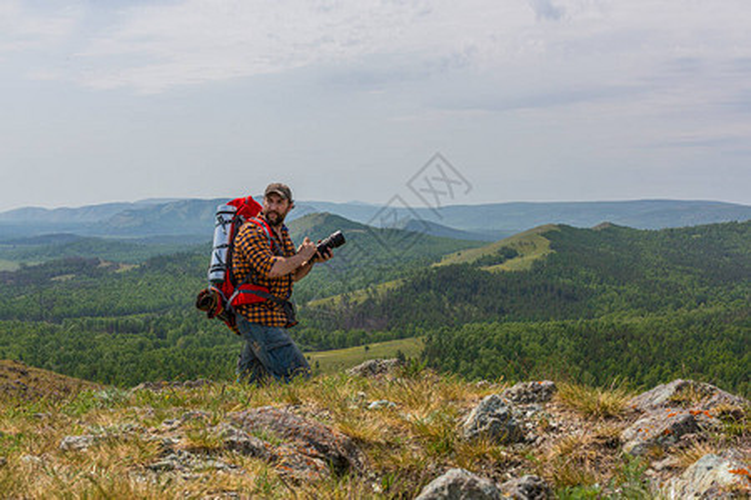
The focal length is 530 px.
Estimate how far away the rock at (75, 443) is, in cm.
563.3
